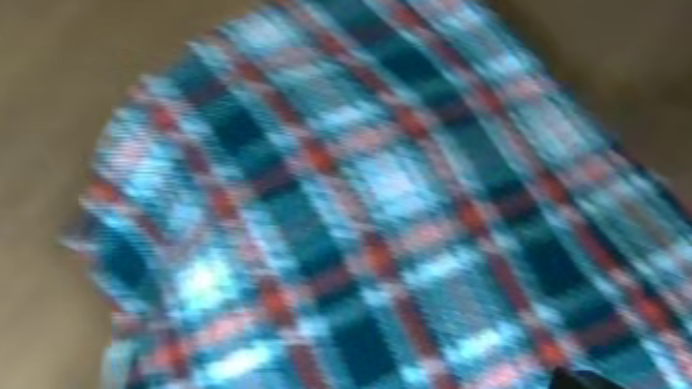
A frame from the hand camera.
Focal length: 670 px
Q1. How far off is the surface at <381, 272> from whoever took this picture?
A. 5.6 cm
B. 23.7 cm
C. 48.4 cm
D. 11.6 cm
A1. B.

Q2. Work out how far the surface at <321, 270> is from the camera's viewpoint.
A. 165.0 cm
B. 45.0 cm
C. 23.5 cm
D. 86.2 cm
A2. C.

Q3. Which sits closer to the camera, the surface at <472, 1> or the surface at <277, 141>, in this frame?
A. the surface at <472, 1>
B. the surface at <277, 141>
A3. B.

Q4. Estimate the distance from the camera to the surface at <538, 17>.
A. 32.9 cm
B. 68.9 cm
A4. A.

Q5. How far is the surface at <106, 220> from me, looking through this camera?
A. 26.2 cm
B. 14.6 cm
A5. A.

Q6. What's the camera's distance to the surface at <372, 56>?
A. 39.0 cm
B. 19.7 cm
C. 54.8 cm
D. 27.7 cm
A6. D.

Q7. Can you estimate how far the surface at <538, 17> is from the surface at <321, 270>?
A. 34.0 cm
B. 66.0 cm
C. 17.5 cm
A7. C.

